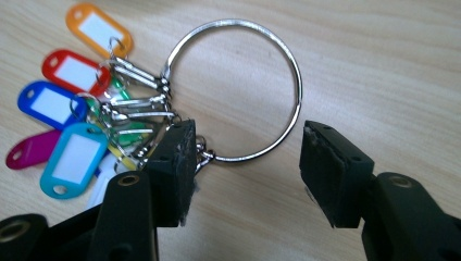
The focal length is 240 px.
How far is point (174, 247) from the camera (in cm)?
13.3
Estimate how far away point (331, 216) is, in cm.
7.7
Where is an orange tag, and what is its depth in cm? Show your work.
Pixel: (91, 24)
Edge pixels: (88, 45), (109, 17)
Apparent size = sqrt((109 - 88)^2 + (45 - 17)^2) = 35 px
Real size: about 2.2 cm
Depth = focal length * real size / apparent size = 240 * 2.2 / 35 = 15.1 cm
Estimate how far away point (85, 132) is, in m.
0.124
